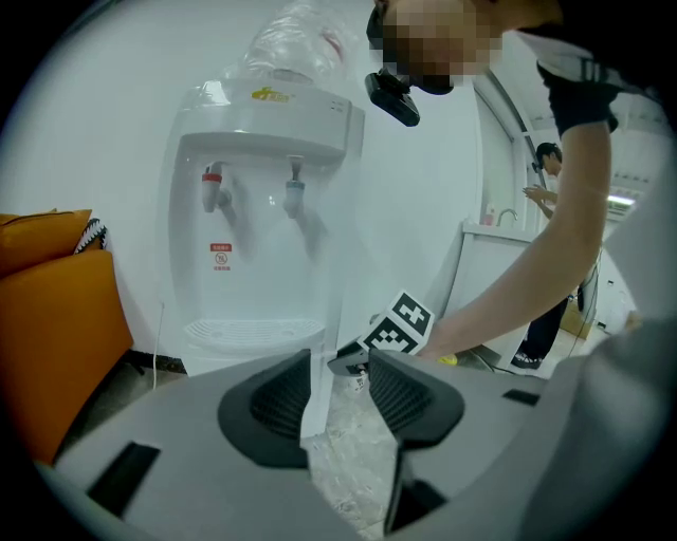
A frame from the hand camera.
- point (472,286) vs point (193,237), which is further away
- Point (472,286)
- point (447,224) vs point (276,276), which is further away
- Point (447,224)
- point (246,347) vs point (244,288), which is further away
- Point (244,288)
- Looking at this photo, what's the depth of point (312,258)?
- 26.3 centimeters
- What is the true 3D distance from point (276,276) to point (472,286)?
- 96.8 centimeters
